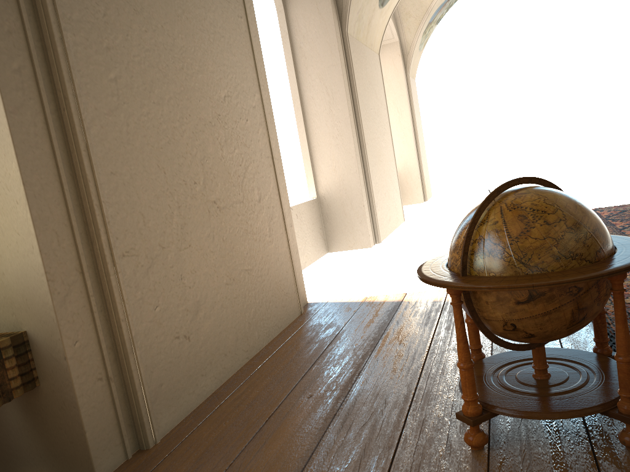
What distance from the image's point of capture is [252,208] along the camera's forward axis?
5741 mm

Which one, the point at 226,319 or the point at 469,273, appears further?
the point at 226,319

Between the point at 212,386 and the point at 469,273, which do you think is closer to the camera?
the point at 469,273

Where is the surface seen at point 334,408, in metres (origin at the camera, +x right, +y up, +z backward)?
(0.14, -1.15, -3.90)

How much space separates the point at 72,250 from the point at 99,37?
4.99 ft

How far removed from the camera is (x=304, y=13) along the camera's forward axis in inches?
405

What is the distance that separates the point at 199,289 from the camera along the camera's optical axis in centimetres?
459

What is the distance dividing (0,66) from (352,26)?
349 inches

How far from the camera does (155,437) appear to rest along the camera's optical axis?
383 centimetres

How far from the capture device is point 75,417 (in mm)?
3365

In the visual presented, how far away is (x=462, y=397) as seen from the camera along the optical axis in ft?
9.95

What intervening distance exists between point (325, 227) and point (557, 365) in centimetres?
775

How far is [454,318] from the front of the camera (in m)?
2.97

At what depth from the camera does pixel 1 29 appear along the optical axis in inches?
124

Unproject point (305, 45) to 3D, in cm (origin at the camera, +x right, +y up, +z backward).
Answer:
(-18, 384, -1040)

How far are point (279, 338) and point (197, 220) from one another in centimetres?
175

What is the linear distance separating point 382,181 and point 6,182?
9554 mm

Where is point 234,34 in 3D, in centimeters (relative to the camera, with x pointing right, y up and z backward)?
(-86, 227, -584)

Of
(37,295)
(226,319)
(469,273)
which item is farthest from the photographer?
(226,319)

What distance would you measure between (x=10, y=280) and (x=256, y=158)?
314 cm

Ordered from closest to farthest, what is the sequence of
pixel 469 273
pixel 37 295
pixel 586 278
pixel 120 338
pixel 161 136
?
pixel 586 278
pixel 469 273
pixel 37 295
pixel 120 338
pixel 161 136

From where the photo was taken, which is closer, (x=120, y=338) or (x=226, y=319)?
(x=120, y=338)

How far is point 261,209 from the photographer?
5.95 m
